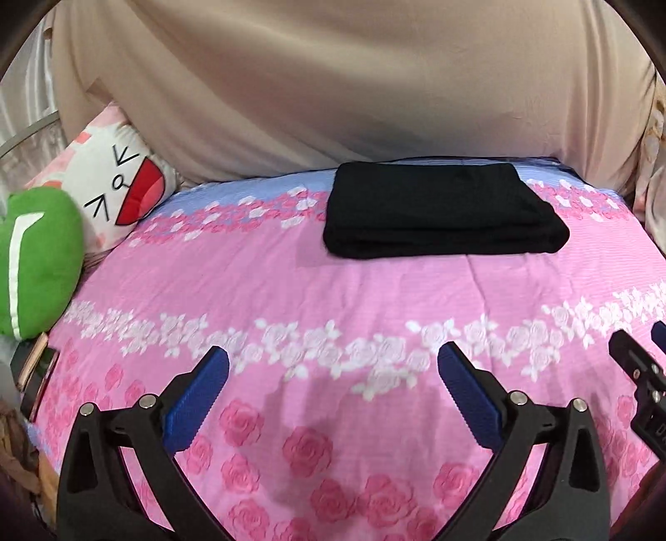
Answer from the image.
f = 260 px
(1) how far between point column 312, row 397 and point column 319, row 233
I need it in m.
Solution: Around 0.233m.
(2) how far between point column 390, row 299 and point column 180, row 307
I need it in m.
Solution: Around 0.261m.
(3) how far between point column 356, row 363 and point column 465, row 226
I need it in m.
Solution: Around 0.189m.
